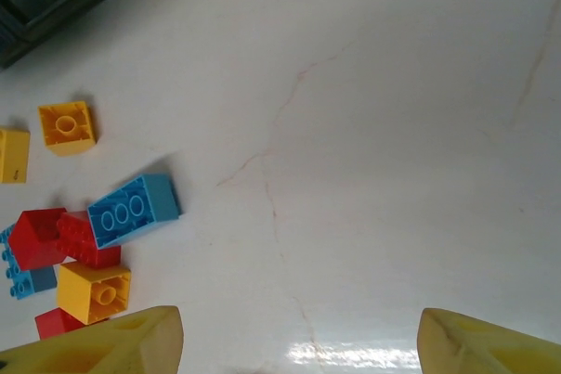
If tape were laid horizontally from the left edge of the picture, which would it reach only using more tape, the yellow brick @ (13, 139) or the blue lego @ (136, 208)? the blue lego
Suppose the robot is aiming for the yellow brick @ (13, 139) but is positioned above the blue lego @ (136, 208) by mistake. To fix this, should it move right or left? left
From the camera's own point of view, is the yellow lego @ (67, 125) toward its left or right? left
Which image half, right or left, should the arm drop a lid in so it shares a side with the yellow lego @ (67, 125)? left
